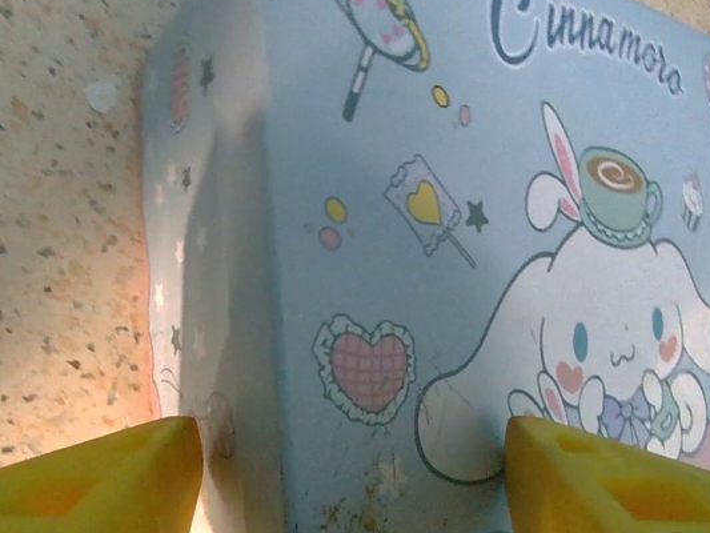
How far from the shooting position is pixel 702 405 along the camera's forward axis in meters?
0.14

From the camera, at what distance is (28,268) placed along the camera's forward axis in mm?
114

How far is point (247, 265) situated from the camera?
0.255 feet

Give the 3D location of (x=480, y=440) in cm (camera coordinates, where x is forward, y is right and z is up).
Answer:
(9.3, 2.2, -3.1)

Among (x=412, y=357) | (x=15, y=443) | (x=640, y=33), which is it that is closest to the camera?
(x=412, y=357)

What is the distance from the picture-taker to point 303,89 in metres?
0.07

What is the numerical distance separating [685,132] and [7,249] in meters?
0.18

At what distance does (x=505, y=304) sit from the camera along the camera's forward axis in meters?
0.10

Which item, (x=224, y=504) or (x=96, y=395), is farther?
(x=96, y=395)

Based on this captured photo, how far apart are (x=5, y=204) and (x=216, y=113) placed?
62mm

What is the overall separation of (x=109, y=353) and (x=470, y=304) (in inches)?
3.43

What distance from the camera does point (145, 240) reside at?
0.426 feet

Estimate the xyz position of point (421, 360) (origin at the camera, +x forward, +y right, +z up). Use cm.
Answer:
(8.4, 1.1, -1.5)

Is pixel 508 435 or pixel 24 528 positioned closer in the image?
pixel 24 528

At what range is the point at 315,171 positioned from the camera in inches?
2.98

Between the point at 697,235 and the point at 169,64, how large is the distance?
14.5 cm

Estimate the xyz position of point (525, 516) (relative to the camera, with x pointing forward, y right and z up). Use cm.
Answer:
(8.4, 2.7, -4.0)

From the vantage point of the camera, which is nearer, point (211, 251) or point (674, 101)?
point (211, 251)

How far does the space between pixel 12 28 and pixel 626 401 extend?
165 millimetres

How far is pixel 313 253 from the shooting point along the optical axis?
0.244 ft

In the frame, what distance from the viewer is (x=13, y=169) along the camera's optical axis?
11.4 centimetres

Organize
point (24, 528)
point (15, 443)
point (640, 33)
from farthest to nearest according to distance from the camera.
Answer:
point (640, 33) → point (15, 443) → point (24, 528)

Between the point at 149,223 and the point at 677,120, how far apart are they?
0.470ft
